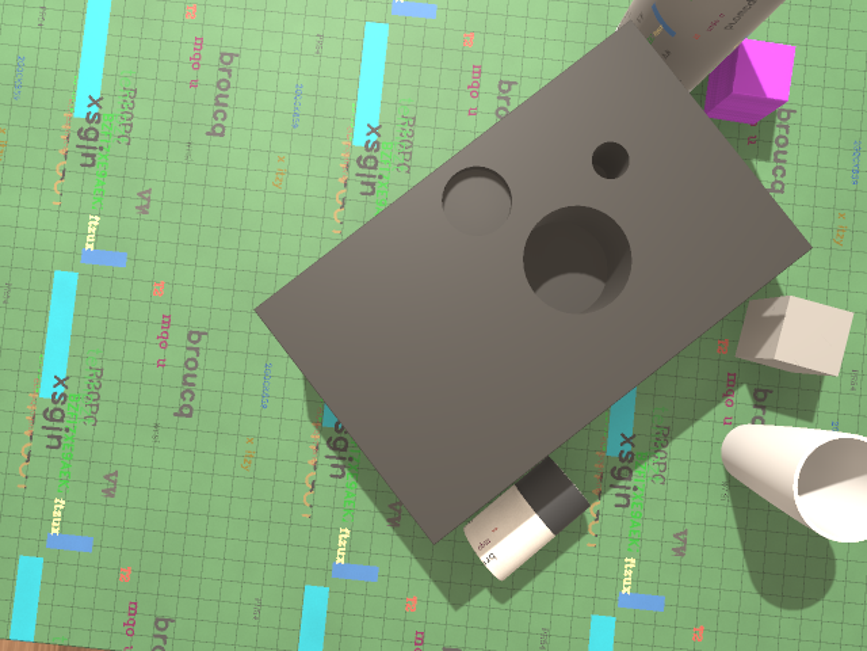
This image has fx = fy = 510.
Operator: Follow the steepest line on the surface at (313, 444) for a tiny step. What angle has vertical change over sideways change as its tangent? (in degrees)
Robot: 0
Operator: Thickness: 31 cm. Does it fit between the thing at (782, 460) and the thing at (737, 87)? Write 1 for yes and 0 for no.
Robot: 0
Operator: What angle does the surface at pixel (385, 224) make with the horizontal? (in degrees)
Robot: 0
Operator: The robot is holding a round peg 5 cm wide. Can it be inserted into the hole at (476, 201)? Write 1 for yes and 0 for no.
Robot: 0
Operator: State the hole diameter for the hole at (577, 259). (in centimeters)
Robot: 5
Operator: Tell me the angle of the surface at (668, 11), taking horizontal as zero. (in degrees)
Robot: 90
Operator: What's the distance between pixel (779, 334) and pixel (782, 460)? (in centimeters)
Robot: 7
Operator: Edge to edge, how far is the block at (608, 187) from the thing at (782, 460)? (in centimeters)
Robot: 7
